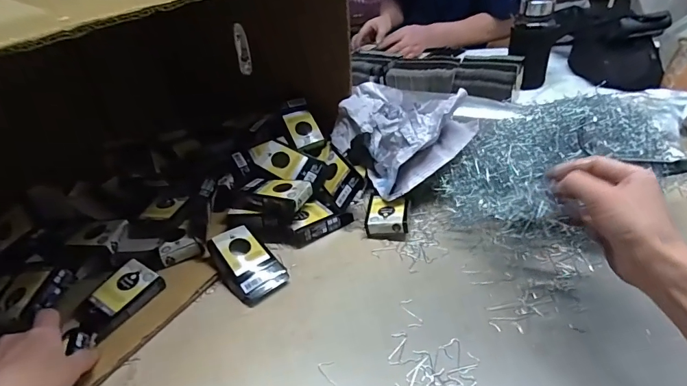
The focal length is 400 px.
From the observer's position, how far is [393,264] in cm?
48.2

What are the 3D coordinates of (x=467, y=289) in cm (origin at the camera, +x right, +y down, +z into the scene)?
(13.9, 10.9, 44.5)

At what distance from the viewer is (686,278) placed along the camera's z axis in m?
0.280

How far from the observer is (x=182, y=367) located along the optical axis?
1.309ft

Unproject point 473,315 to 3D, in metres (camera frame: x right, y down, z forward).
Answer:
(0.137, 0.130, 0.419)

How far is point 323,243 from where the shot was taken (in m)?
0.523

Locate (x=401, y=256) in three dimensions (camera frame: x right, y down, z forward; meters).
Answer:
(0.072, 0.079, 0.492)

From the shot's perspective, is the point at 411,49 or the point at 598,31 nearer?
the point at 598,31

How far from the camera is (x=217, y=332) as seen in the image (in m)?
0.431

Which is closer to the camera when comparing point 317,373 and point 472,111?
point 317,373

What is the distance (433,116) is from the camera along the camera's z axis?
1.925 ft

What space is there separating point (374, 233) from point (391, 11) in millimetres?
974

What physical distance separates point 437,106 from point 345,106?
13.8cm

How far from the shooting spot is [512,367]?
37.2cm

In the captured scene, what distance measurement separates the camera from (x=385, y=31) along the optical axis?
1.089m

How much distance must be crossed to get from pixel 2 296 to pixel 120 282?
124mm

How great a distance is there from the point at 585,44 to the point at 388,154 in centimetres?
60.2

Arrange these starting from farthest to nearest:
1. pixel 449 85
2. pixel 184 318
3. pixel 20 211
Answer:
pixel 449 85, pixel 20 211, pixel 184 318

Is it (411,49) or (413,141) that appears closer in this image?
(413,141)

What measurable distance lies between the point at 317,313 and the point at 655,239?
310 millimetres

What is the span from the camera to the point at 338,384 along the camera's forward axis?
372mm

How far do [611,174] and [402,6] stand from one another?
3.300 ft

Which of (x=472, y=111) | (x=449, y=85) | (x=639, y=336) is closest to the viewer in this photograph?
(x=639, y=336)
